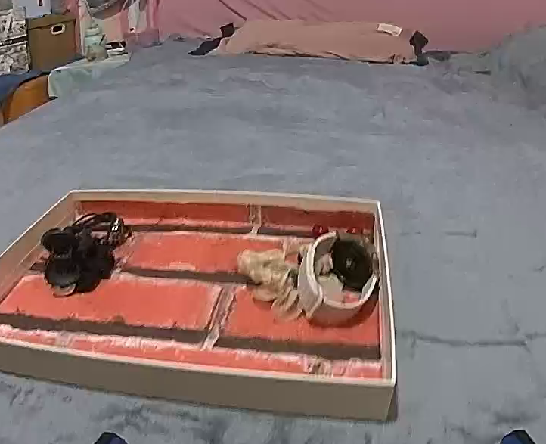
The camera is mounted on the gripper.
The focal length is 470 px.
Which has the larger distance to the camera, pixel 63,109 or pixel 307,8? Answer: pixel 307,8
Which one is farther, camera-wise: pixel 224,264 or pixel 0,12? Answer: pixel 0,12
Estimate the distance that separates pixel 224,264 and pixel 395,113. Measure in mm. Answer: about 580 millimetres
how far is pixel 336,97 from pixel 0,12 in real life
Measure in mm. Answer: about 1779 millimetres
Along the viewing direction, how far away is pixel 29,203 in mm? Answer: about 540 millimetres
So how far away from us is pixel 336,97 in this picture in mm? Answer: about 935 millimetres
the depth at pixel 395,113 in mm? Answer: about 854 millimetres
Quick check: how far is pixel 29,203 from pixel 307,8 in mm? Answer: about 1506 millimetres
